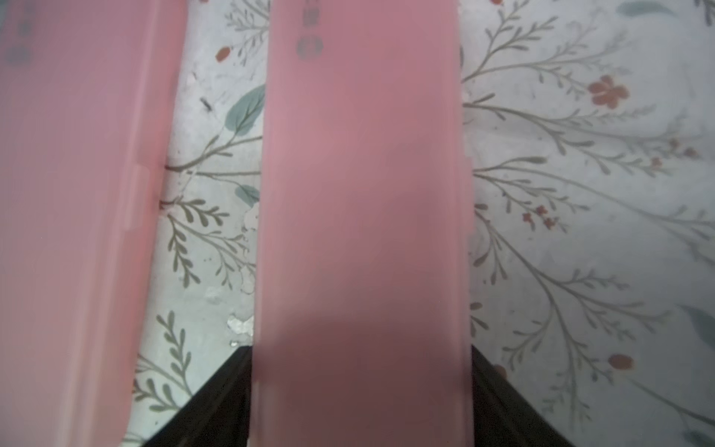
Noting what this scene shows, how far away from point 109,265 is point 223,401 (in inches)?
2.92

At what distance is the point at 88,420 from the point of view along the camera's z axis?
97 mm

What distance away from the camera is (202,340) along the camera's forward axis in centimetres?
11.0

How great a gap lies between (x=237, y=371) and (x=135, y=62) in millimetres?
143

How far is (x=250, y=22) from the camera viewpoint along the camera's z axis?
12.5 centimetres

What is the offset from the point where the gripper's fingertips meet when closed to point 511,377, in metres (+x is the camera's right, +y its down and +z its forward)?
(0.061, 0.007, 0.003)

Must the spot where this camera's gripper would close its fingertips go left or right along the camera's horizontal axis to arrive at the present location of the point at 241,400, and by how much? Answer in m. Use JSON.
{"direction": "left", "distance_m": 0.038}

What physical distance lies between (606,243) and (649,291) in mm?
22

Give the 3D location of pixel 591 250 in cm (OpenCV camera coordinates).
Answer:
(9.6, 1.1, 10.1)

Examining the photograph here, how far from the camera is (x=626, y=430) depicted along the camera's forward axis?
0.306ft

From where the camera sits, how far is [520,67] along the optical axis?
0.11 metres

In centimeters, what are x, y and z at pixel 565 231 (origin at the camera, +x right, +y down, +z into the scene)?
(8.7, 0.4, 10.2)

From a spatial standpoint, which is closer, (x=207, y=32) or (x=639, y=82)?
(x=639, y=82)

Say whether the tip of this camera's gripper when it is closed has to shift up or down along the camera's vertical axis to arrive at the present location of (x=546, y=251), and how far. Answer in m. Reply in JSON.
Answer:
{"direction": "up", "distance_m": 0.039}

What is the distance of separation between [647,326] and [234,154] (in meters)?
0.18

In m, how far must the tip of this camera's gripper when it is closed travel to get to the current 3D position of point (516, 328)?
0.07

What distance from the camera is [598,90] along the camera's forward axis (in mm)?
107

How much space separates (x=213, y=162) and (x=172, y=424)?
0.10 meters

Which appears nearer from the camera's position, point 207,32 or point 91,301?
point 91,301

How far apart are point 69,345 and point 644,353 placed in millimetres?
222

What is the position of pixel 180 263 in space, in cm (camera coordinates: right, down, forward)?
(-7.9, 1.8, 11.5)

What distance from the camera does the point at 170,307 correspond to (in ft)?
0.37

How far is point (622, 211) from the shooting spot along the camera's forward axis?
0.10 metres

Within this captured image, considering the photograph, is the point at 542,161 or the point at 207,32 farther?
the point at 207,32

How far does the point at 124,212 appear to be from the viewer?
102 mm
